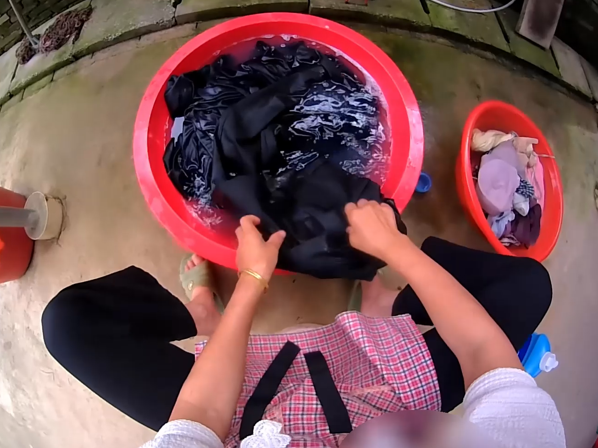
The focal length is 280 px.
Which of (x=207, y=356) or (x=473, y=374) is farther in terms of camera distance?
(x=207, y=356)

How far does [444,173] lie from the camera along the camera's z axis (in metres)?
0.82

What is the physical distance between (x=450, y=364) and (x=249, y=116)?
645mm

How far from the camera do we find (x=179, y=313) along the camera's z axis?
0.54 m

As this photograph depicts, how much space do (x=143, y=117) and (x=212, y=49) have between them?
0.952 ft

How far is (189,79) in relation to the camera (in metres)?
0.62

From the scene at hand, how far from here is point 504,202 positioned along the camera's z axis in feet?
2.24

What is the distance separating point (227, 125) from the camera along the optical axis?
24.52 inches

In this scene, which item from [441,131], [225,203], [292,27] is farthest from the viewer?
[441,131]

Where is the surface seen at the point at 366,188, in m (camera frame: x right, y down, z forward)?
(0.142, -0.075, 0.584)

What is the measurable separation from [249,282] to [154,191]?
13.23 inches

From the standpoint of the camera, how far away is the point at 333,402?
13.30 inches

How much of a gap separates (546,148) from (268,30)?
3.498 feet

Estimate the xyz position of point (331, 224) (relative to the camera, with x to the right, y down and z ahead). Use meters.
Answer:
(0.064, 0.001, 0.556)

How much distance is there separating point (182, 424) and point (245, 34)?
918 millimetres

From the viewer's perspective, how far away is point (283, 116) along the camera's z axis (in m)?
0.68

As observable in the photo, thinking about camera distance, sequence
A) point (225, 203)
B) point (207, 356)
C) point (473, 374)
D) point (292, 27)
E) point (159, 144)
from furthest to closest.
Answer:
1. point (292, 27)
2. point (159, 144)
3. point (225, 203)
4. point (207, 356)
5. point (473, 374)

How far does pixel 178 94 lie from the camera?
628 mm

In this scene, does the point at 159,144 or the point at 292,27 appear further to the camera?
the point at 292,27

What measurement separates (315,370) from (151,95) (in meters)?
0.72

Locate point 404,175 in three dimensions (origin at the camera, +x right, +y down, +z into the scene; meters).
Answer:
(0.243, -0.114, 0.620)

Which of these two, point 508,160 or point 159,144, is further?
point 508,160

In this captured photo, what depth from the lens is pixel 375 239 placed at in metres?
0.43
